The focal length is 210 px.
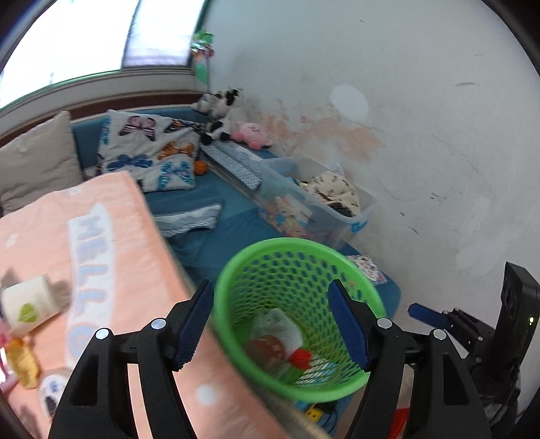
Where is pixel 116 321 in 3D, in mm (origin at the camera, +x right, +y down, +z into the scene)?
(-184, 110, 181)

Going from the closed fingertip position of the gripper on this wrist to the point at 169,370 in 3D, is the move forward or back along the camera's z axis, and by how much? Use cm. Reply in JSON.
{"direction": "back", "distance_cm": 7.8}

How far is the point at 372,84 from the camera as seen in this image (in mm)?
618

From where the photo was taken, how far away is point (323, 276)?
1.282 ft

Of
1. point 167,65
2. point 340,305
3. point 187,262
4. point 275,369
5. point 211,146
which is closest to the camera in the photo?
point 340,305

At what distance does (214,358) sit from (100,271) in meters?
0.20

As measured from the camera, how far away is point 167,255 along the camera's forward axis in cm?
28.5

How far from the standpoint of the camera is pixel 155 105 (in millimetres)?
1111

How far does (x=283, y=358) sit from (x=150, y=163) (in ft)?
3.35

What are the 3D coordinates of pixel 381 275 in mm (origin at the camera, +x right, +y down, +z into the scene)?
(485, 198, 792)

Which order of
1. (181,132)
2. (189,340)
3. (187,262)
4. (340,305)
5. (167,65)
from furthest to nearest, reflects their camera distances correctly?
1. (167,65)
2. (181,132)
3. (187,262)
4. (340,305)
5. (189,340)

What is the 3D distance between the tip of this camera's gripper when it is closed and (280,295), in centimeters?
33.4

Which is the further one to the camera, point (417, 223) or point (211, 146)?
point (211, 146)

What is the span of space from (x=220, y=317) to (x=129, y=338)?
17.3 cm

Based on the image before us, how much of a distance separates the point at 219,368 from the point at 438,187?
854mm

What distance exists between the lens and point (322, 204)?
630 millimetres

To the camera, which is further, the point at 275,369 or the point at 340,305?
the point at 275,369

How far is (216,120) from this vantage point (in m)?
1.13

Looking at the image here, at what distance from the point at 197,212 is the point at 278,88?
79.6 centimetres

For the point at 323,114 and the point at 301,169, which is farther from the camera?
the point at 301,169

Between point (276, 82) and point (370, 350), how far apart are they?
4.035 ft

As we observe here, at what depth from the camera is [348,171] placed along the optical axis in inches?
33.49

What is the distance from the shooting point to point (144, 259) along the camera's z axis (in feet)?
0.86

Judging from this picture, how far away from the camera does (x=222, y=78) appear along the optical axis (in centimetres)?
119.8

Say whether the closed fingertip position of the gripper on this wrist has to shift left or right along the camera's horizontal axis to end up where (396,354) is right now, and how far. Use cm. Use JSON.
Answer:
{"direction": "right", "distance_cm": 4.5}

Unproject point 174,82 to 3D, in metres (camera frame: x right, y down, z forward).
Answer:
(-0.857, -1.329, 1.386)

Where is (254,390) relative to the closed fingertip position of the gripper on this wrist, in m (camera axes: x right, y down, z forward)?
(-0.016, 0.138, 0.044)
